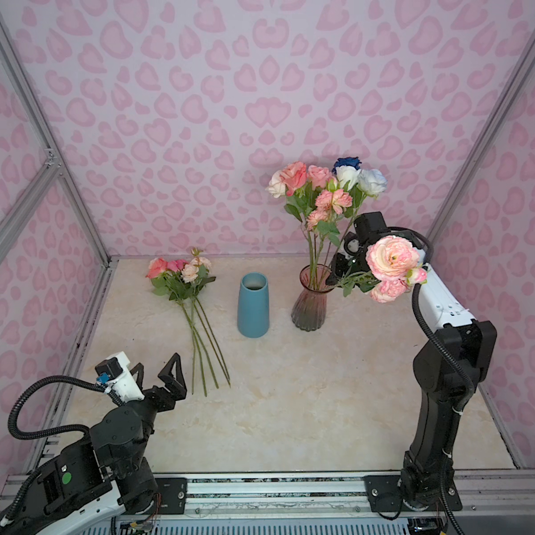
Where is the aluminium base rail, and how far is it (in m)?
(178, 504), 0.737 m
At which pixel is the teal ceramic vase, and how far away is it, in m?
(253, 308), 0.933 m
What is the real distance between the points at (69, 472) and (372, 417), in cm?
69.7
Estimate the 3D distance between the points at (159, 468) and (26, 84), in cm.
97.4
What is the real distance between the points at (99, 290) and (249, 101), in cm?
79.4
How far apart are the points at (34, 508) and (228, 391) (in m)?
0.498
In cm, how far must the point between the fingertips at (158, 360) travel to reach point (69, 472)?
24.2
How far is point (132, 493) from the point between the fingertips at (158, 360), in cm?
25.0
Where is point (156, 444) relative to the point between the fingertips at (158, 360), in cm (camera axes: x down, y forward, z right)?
24.2, 14.1, -4.4
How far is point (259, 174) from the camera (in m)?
1.023
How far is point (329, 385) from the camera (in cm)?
91.8
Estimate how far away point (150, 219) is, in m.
1.148
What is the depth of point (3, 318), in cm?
78.5
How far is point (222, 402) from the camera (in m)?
0.891
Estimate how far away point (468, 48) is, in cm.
77.9
